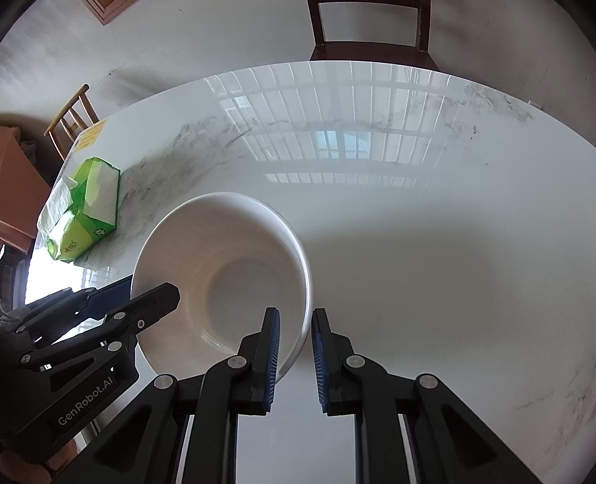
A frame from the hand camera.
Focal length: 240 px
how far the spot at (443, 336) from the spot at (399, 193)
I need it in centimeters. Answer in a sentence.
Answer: The distance separating the spot at (443, 336) and the spot at (399, 193) is roughly 11.2 cm.
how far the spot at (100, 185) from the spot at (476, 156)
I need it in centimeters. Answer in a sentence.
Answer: The distance separating the spot at (100, 185) and the spot at (476, 156) is roughly 41.2 cm.
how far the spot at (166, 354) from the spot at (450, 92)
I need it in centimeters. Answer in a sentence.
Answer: The distance separating the spot at (166, 354) and the spot at (450, 92) is roughly 36.5 cm.
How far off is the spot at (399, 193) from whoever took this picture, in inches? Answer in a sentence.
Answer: From the viewpoint of this photo, the spot at (399, 193) is 6.8 in away.
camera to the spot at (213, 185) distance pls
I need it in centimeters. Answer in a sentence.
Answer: The spot at (213, 185) has a depth from the camera of 21.3 cm.
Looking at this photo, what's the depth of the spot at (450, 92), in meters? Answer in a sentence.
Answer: The camera is separated from the spot at (450, 92) by 0.195 m.
